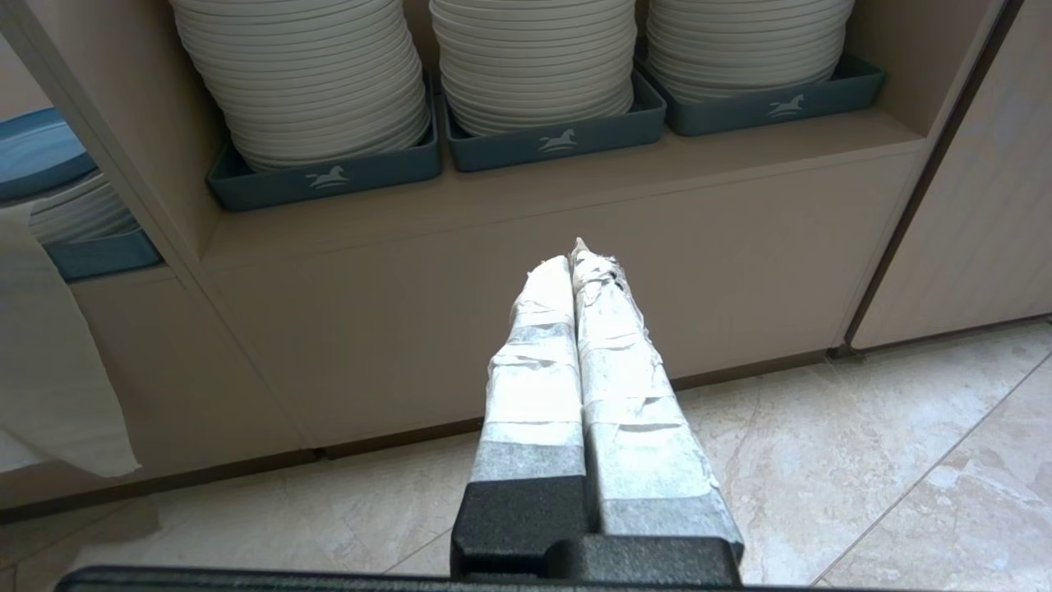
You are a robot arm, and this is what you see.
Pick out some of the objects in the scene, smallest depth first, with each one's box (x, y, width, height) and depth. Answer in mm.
1. blue rectangular tray: [44, 229, 118, 53], 520 mm
2. blue plate: [0, 109, 96, 95], 559 mm
3. blue rectangular tray: [206, 77, 235, 134], 579 mm
4. white cloth: [0, 203, 139, 274], 596 mm
5. blue rectangular tray: [444, 72, 223, 100], 609 mm
6. blue rectangular tray: [636, 54, 249, 82], 617 mm

